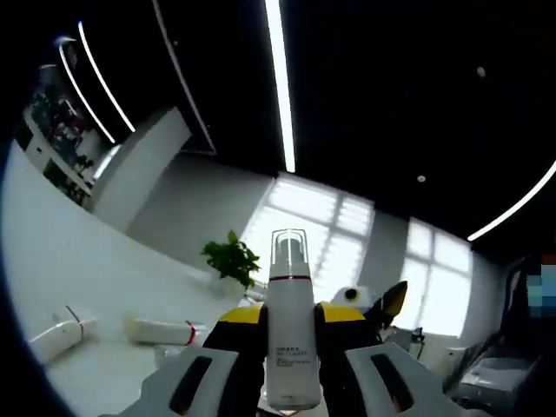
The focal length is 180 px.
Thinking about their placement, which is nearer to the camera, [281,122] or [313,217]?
[281,122]

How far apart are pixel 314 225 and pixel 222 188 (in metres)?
1.554

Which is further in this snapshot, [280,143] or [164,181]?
[164,181]

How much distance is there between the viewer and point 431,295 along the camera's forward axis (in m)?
1.974

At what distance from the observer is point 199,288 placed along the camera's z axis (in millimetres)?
781

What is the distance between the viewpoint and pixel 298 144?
2.464 m

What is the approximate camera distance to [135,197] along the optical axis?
206.4cm

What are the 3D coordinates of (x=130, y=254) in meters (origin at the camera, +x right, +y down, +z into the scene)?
(-0.622, 0.145, 0.529)

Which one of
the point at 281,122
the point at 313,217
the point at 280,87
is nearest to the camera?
the point at 280,87

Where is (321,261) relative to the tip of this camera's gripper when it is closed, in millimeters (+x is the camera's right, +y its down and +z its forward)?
(458, 508, 2240)

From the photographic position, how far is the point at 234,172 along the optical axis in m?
2.958

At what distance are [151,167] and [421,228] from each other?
175.60 inches

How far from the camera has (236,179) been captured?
2.893 metres

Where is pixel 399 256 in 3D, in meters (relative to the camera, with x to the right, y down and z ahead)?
(1.667, 0.562, 2.324)

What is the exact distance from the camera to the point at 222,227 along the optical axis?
253.6 cm

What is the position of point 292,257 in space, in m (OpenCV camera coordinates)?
(0.004, 0.025, 0.116)

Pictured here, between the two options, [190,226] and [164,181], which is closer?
[190,226]

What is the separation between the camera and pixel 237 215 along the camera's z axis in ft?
8.565

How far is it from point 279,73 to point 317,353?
1.845m

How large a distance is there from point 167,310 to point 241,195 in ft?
8.320

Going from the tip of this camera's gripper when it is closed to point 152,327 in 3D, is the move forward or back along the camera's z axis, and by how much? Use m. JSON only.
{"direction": "forward", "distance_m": 0.050}

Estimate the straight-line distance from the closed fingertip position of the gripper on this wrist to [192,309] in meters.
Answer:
0.470

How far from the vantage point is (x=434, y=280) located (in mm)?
2069

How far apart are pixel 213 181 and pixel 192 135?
1023 mm

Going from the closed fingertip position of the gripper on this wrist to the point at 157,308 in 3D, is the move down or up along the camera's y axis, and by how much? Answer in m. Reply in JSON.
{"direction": "down", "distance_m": 0.150}

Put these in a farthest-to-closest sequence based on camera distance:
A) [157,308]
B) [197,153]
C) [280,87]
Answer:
[197,153] → [280,87] → [157,308]

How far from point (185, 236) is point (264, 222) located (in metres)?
1.234
